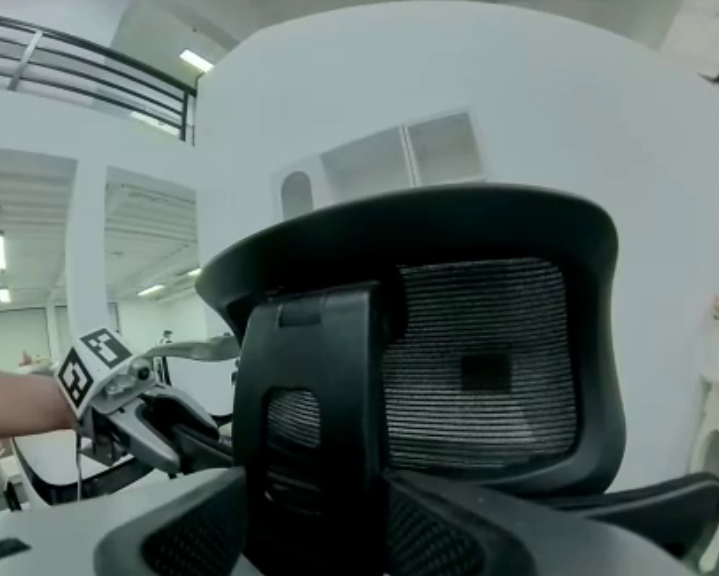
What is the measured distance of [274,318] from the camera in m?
0.105

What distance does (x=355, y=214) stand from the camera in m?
0.108

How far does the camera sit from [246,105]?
182.1cm

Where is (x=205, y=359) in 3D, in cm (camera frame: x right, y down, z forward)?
(-79.1, 34.9, 119.3)

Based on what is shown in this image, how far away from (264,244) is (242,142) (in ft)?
7.034

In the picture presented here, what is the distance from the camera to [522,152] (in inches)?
42.42

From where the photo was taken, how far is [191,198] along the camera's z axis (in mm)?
2143

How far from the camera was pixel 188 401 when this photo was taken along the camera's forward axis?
0.878ft

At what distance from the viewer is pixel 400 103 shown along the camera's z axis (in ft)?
4.091

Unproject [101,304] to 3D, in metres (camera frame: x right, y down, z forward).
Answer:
(-1.607, 0.027, 1.228)

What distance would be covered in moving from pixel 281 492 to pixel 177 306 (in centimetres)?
590.6

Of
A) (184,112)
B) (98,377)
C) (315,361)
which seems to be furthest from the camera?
(184,112)

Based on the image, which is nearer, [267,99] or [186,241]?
[267,99]

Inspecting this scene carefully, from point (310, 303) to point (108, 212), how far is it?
3229mm

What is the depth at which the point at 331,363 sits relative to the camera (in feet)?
0.306

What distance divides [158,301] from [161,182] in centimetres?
451.5

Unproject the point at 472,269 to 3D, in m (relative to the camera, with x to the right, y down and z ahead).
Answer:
(0.048, -0.009, 0.113)

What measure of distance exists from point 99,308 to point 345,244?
6.397 feet

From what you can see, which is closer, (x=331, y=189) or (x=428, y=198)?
(x=428, y=198)

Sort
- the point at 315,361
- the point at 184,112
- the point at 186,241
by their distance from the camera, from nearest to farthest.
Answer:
the point at 315,361 → the point at 184,112 → the point at 186,241

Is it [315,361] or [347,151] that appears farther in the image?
[347,151]

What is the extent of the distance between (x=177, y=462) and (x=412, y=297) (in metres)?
0.266

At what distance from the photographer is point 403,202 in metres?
0.106
